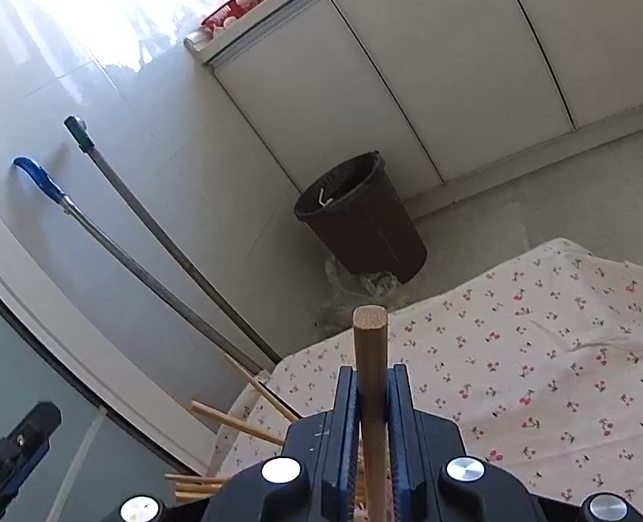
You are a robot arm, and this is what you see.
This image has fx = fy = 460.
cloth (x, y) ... x=568, y=387
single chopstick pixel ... x=369, y=373
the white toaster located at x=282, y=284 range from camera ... not in view
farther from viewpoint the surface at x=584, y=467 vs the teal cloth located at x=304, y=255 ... teal cloth not visible
